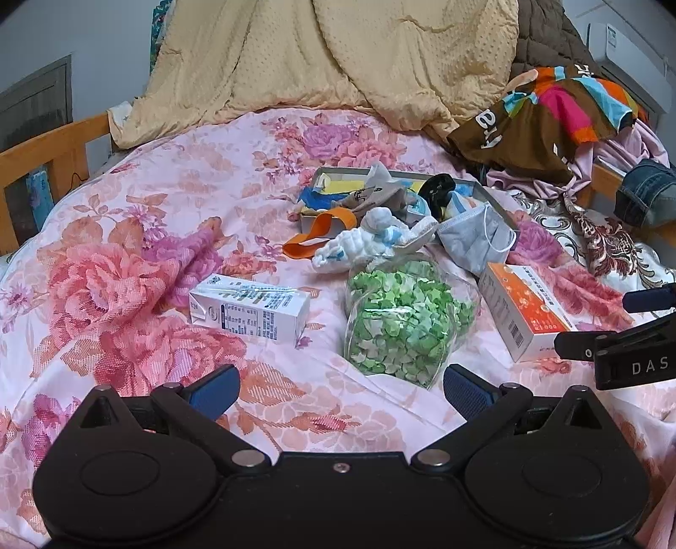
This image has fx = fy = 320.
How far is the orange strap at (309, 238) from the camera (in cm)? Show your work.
Actual size: about 10.2 cm
Edge pixels: (286, 255), (350, 211)
Size in the image = sqrt((350 - 286)^2 + (255 - 211)^2) = 78 px
Depth = focal length * actual size / size in the image = 320 * 10.2 / 78 = 41.8 cm
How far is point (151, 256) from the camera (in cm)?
30.4
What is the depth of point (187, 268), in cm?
33.0
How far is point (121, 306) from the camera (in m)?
0.224
